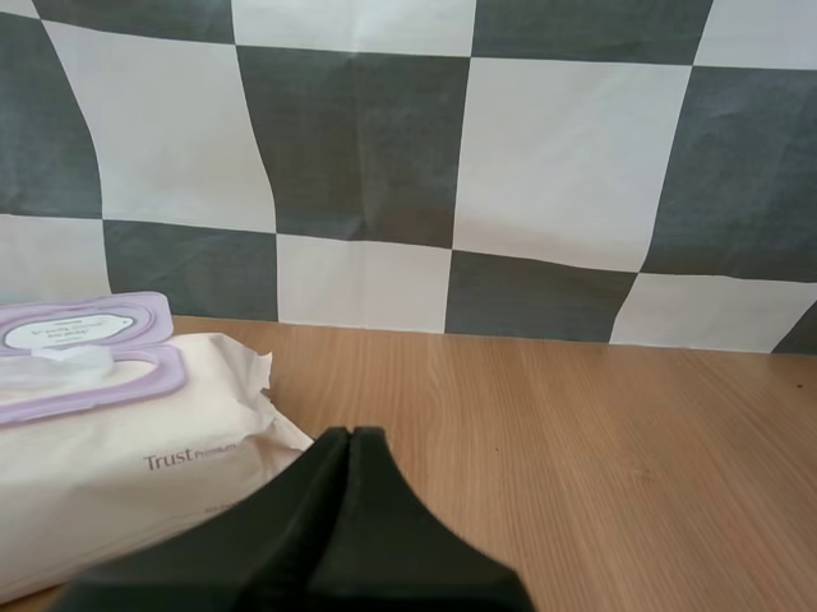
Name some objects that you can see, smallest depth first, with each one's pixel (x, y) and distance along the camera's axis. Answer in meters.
- white wet wipes pack: [79, 490]; 0.206 m
- checkered cloth: [621, 171]; 0.373 m

